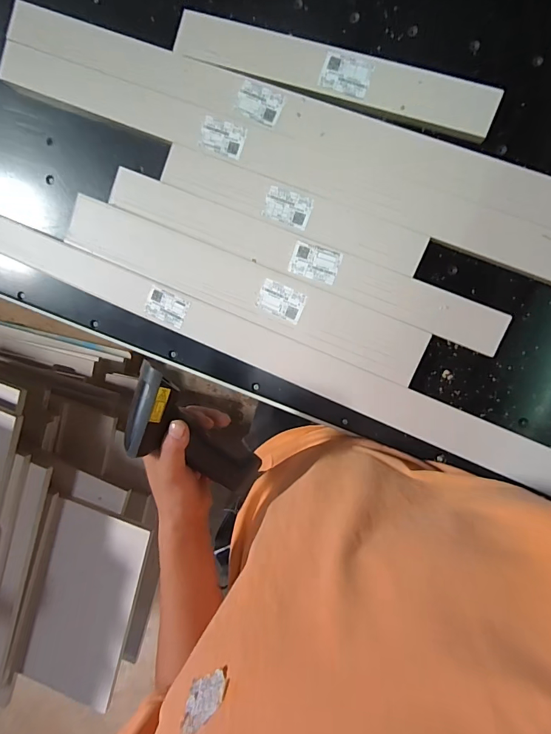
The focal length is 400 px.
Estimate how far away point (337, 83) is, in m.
0.461
